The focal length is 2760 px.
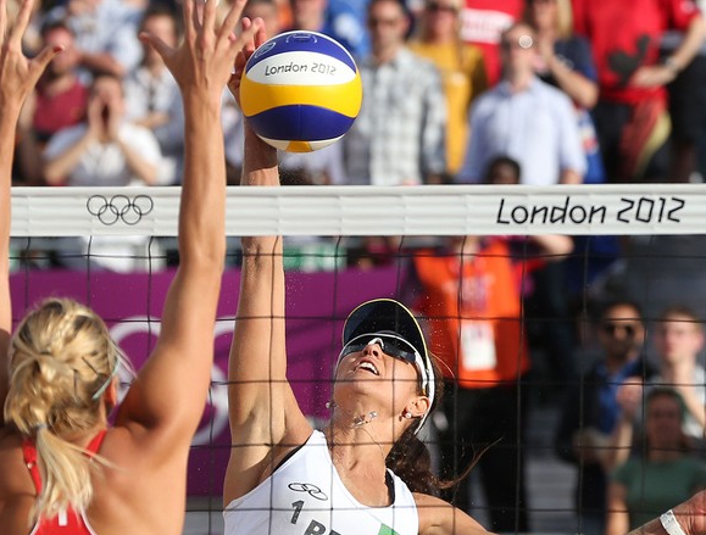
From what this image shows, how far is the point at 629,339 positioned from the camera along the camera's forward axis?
47.8 ft

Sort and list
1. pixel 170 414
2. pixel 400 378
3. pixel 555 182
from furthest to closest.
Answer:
pixel 555 182
pixel 400 378
pixel 170 414

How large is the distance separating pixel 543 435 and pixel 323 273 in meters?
3.11

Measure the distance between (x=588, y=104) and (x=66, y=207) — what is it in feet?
28.7

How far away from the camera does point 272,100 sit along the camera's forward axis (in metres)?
8.29

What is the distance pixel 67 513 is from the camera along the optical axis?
228 inches

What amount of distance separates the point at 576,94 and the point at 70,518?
1173 cm

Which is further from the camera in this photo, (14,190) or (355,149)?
(355,149)

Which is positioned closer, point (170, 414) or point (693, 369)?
point (170, 414)

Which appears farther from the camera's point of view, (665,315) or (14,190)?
(665,315)

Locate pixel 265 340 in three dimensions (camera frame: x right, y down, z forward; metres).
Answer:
(-0.26, 0.22, 8.20)

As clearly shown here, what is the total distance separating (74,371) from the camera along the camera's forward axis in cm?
582

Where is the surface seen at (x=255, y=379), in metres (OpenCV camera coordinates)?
(-0.29, 0.33, 8.13)

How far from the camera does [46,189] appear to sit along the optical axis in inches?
353

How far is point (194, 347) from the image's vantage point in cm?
588

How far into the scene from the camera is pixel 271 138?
840cm

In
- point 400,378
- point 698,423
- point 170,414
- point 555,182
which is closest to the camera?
point 170,414

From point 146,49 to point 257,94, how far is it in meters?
9.35

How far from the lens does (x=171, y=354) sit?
230 inches

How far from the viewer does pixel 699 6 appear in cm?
1814

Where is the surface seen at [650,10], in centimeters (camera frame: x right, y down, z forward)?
(190, -164, 1761)

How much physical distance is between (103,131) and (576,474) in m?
3.51

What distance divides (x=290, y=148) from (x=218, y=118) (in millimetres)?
2460
